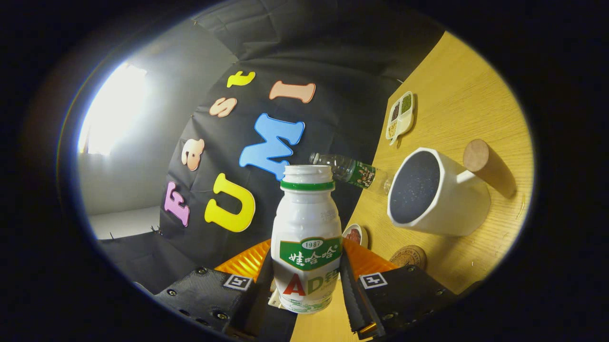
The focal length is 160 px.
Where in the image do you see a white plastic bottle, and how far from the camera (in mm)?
(306, 238), 91 mm

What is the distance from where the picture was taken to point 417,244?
142 mm

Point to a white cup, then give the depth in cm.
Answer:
(437, 192), 6.6 cm

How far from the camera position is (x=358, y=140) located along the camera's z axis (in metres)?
0.78

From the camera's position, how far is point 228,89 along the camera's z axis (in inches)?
36.04

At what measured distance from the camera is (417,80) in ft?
0.99

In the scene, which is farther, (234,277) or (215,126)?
(215,126)

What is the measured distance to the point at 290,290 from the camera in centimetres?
9.0

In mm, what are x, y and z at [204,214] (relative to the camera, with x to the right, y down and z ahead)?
(-636, 265, 767)

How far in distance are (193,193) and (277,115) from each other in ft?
2.54

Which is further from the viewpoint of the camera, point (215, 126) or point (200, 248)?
point (215, 126)

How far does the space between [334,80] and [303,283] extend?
1.11 metres

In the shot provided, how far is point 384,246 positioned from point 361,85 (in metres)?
1.03

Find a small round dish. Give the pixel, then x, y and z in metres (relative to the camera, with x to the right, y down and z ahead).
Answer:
[355, 235], at (0.097, 0.143, 0.299)

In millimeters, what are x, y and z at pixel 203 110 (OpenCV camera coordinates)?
(-830, -596, 910)

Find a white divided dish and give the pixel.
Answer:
(399,117)

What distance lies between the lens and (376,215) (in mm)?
306

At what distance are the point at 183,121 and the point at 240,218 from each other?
107.1 centimetres

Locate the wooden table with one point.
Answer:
[456, 105]

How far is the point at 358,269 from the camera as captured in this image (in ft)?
0.27

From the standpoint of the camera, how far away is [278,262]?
96mm

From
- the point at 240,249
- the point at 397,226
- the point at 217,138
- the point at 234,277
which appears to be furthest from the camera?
the point at 217,138

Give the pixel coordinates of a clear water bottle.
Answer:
[350,169]
